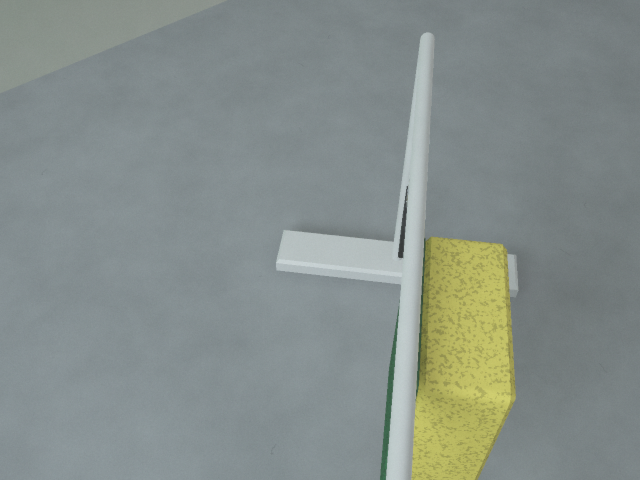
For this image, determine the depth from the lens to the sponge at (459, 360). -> 214 mm.
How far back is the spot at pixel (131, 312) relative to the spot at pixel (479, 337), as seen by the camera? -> 211 mm.
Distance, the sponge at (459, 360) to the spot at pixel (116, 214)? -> 341 mm.
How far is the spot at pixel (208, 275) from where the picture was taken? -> 451 mm.
